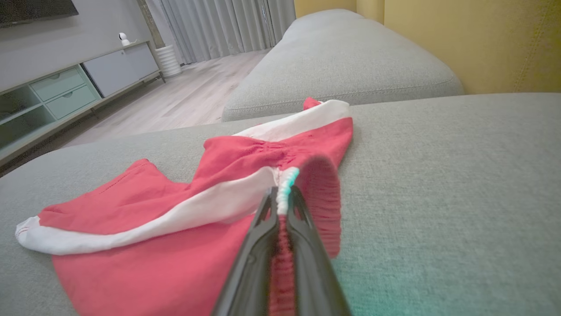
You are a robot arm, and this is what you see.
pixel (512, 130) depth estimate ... 198 millimetres
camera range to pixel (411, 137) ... 212 millimetres
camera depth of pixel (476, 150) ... 182 millimetres
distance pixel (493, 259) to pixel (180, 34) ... 4235 millimetres
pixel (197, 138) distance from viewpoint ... 313 millimetres
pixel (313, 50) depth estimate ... 684 millimetres
